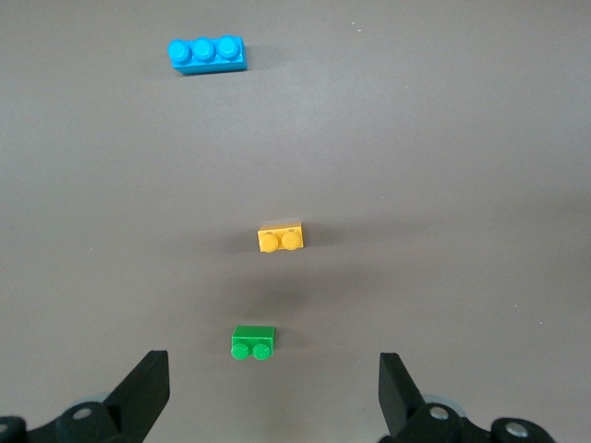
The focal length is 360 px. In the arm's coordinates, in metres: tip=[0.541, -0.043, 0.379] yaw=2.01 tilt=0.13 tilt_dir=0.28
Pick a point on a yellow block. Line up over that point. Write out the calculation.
Yellow block: at (278, 237)
Going straight down, the gripper lands at: (296, 211)
Offset right in the image ≈ -0.026 m
Offset up in the image ≈ -0.033 m
Image right, in the arm's axes = (cos(yaw), sin(yaw)) = (cos(2.01), sin(2.01)) = (-0.425, 0.905)
Image up, in the arm's axes = (-sin(yaw), cos(yaw)) = (-0.905, -0.425)
Move = offset right * image right + offset up * image up = -0.026 * (-0.425, 0.905) + (-0.033) * (-0.905, -0.425) = (0.041, -0.010) m
Target = tip + move = (0.541, -0.043) + (0.041, -0.010) = (0.582, -0.053) m
Length of the move = sqrt(0.041^2 + (-0.010)^2) = 0.042 m
Lined up before the move (within 0.02 m)? 0.042 >= 0.02, so no
